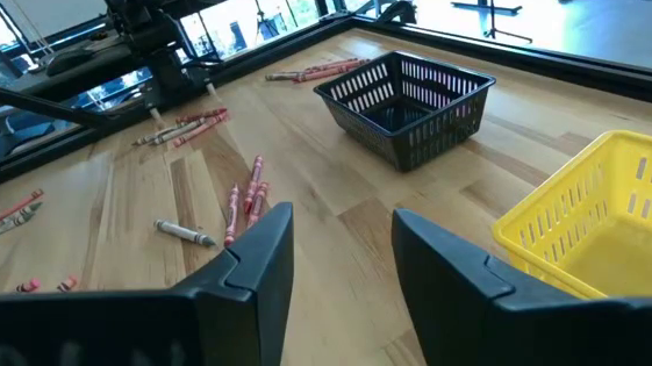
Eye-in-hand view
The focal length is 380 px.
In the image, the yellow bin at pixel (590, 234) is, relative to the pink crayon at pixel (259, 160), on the right.
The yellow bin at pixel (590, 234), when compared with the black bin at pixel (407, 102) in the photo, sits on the right.
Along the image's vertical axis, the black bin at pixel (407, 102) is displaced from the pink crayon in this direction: up.
